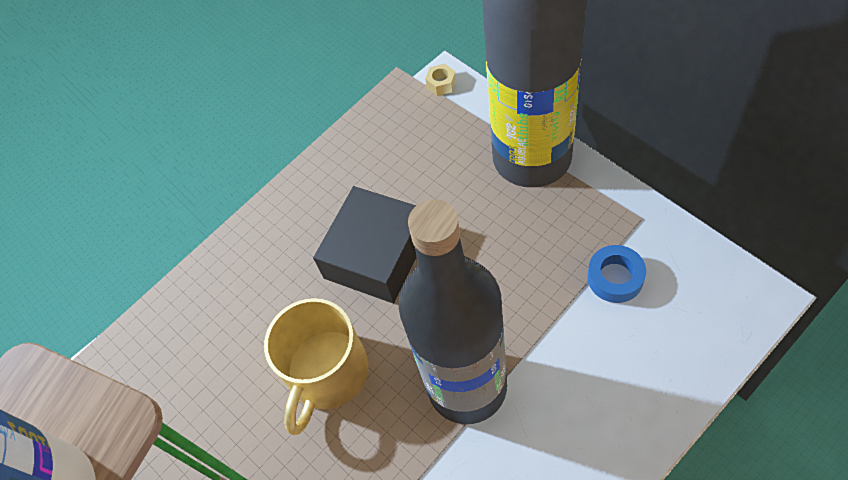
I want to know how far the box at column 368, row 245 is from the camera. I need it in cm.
73.7 centimetres
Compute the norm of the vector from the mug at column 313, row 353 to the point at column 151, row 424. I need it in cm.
34.6 centimetres
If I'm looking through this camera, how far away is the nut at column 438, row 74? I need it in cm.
89.1 centimetres
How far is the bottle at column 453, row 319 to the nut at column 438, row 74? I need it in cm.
46.0 centimetres
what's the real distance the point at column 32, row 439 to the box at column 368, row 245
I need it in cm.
42.8 centimetres
